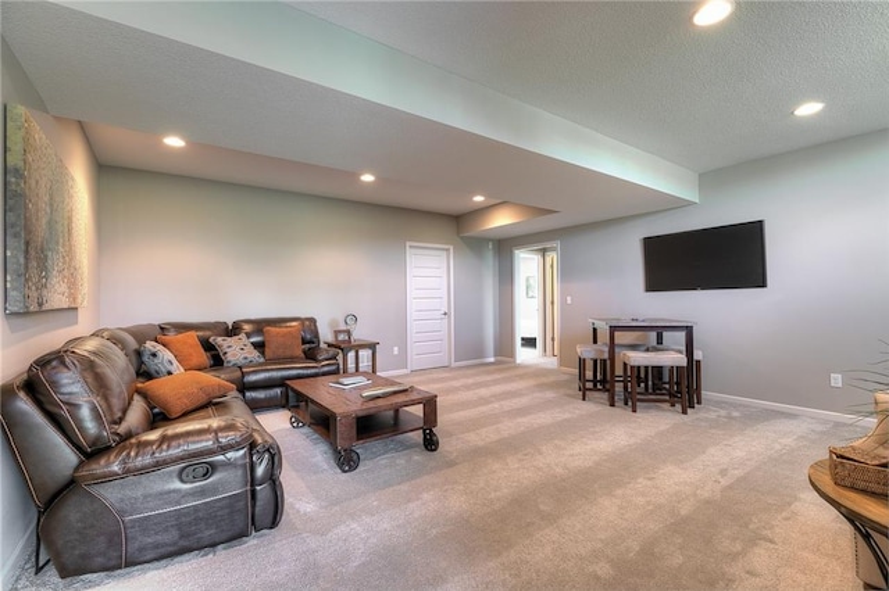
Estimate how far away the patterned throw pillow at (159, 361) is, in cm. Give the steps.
Endpoints: (142, 367), (183, 367)
Real size ≈ 31.7 cm
Apparent size = 183 - 142 = 41 px
Focal length ≈ 380 px
Depth = focal length * real size / apparent size = 380 * 31.7 / 41 = 293.8 cm
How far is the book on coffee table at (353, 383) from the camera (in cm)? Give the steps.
Endpoints: (330, 386), (369, 378)
Real size ≈ 34.0 cm
Apparent size = sqrt((369 - 330)^2 + (386 - 378)^2) = 40 px
Depth = focal length * real size / apparent size = 380 * 34.0 / 40 = 323.0 cm
